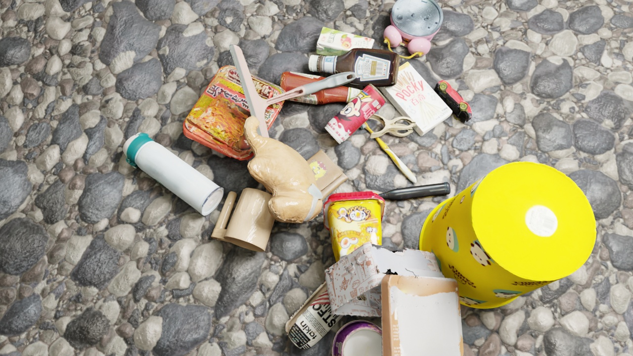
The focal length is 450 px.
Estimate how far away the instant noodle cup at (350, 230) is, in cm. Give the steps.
Edge pixels: (337, 193), (337, 261)
Physical size parallel to the image plane ≈ 12.8 cm
Apparent size = 261 − 193 = 68 px
Distance from the camera = focal length × physical size ÷ apparent size = 450 × 12.8 ÷ 68 = 84.7 cm
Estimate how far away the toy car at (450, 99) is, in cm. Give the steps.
Edge pixels: (437, 83), (470, 119)
Physical size parallel to the image plane ≈ 10.6 cm
Apparent size = √((470 − 437)² + (119 − 83)²) = 49 px
Distance from the camera = focal length × physical size ÷ apparent size = 450 × 10.6 ÷ 49 = 97.3 cm
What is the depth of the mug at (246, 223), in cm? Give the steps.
Edge pixels: (255, 188), (237, 245)
Physical size parallel to the image plane ≈ 11.8 cm
Apparent size = √((255 − 237)² + (245 − 188)²) = 60 px
Distance from the camera = focal length × physical size ÷ apparent size = 450 × 11.8 ÷ 60 = 88.5 cm
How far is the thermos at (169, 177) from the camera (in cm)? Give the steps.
Edge pixels: (126, 140), (218, 205)
Physical size parallel to the image plane ≈ 23.1 cm
Apparent size = √((218 − 126)² + (205 − 140)²) = 113 px
Distance from the camera = focal length × physical size ÷ apparent size = 450 × 23.1 ÷ 113 = 92.0 cm
